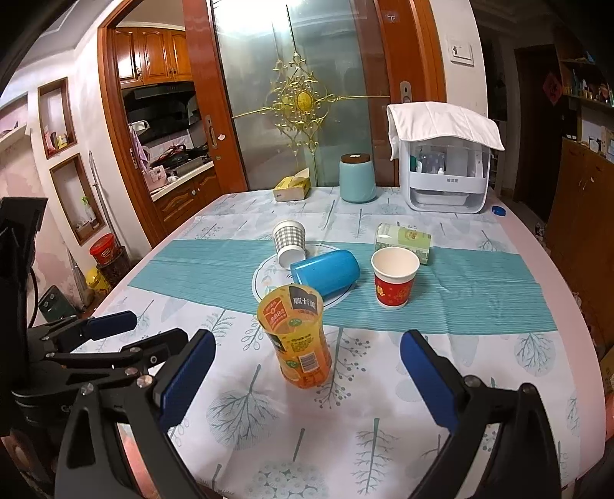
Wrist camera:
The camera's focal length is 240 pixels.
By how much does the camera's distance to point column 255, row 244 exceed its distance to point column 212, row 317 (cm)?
17.9 cm
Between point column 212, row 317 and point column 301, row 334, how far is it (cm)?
24.7 cm
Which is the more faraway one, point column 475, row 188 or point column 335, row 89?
point column 335, row 89
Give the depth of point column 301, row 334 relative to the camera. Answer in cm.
20.0 cm
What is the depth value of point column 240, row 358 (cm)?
31.1 cm
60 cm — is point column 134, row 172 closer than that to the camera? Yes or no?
no
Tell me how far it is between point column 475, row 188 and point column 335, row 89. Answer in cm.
54.6 cm
